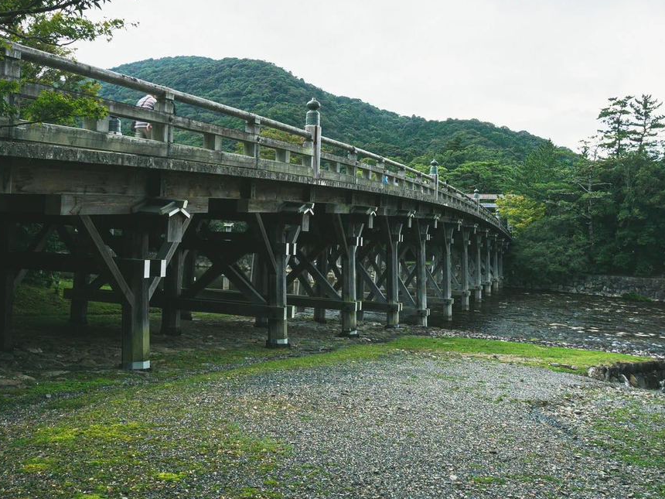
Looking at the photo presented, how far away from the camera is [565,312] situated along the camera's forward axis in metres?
27.6

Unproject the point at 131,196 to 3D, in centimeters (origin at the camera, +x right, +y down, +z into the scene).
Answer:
(-259, -69, 706)

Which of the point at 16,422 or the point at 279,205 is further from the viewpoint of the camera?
the point at 279,205

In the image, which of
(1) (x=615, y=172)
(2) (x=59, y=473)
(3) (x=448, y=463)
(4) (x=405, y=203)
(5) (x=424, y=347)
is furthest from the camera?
(1) (x=615, y=172)

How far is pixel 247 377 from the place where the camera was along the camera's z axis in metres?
7.49

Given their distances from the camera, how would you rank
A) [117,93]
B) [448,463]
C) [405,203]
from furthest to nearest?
[117,93] > [405,203] > [448,463]

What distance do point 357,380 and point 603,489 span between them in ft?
12.2

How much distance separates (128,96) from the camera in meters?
64.3

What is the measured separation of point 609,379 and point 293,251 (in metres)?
6.05

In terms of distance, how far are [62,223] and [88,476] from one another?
577cm

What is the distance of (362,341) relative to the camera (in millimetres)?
13469

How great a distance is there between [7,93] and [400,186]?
1324cm

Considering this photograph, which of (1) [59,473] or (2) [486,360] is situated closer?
(1) [59,473]

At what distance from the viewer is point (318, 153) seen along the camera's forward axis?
11.4 m

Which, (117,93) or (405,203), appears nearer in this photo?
(405,203)

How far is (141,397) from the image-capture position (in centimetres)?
598

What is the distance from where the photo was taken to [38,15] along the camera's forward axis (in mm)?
4225

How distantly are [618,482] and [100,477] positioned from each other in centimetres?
386

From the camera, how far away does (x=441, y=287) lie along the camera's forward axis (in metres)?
31.1

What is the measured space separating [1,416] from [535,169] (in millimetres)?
59617

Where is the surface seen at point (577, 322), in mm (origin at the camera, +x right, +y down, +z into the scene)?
(9777, 2927, 23816)

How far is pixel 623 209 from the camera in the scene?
1770 inches

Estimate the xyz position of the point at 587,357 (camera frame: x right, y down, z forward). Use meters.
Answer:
(5.30, 2.25, 12.46)
